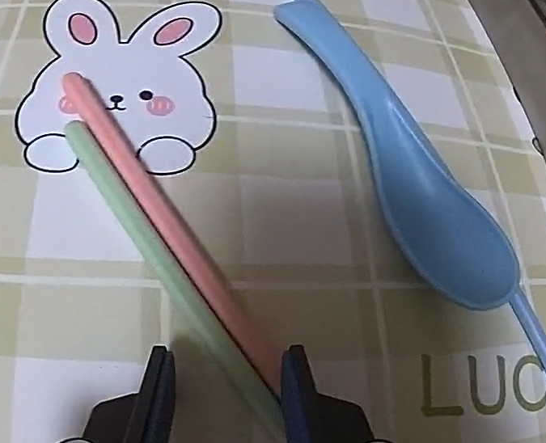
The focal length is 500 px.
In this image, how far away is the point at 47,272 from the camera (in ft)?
0.439

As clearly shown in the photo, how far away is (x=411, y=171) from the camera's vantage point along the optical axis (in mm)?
164

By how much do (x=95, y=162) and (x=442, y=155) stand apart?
5.12 inches

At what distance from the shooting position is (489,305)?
140 millimetres

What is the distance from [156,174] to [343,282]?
0.225ft

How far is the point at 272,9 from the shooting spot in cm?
20.8

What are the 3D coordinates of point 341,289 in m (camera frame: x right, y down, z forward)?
(0.021, 0.021, 0.153)

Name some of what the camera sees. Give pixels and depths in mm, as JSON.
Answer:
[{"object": "blue plastic spoon", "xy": [423, 196], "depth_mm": 161}, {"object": "pink plastic chopstick", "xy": [164, 212], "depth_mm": 149}]

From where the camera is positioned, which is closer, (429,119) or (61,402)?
(61,402)

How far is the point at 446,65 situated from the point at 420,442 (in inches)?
6.55

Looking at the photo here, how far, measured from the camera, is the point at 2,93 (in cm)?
15.8

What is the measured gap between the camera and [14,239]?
13.5 cm

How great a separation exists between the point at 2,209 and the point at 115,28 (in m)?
0.089

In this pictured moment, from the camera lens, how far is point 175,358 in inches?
5.18

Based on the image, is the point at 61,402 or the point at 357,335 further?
the point at 357,335

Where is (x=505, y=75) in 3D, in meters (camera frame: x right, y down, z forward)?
(0.121, -0.075, 0.230)

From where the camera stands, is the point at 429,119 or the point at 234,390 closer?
the point at 234,390

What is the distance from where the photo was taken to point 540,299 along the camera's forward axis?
6.71 inches
